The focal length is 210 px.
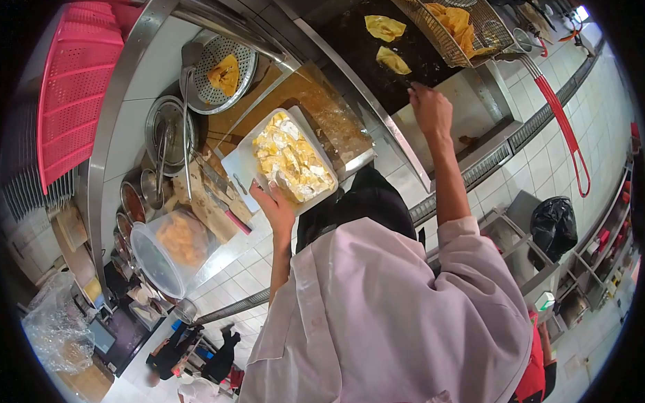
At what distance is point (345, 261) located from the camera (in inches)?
11.42

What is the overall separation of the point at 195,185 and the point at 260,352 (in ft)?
1.966

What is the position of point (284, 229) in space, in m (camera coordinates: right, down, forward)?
(-0.092, 0.066, 0.502)

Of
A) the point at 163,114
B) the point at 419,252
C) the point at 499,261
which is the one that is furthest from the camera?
the point at 163,114

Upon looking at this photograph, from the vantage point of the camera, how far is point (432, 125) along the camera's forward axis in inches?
14.67

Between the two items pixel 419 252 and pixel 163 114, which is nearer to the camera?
pixel 419 252

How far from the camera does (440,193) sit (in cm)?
38.4

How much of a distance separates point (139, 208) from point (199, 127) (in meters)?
0.517

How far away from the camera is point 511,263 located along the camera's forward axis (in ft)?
3.012

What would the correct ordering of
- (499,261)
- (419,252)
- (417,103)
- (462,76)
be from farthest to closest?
1. (462,76)
2. (417,103)
3. (419,252)
4. (499,261)

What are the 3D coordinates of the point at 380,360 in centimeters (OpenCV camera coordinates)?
(5.4, 15.0, 15.3)

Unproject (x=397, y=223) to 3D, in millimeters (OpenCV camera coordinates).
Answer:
(179, 52, 482)

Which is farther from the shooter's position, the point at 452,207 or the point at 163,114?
the point at 163,114

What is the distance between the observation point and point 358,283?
0.250 metres

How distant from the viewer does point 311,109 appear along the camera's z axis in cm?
50.0

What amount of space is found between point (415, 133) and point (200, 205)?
732 millimetres

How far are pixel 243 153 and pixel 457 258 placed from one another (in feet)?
1.711

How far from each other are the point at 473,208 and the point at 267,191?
152.5 centimetres

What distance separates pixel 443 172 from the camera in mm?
369

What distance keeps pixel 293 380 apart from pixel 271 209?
392 millimetres

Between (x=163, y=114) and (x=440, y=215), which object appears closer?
(x=440, y=215)

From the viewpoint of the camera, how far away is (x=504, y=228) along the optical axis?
116.5 centimetres

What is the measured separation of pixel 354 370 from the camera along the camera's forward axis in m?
0.154
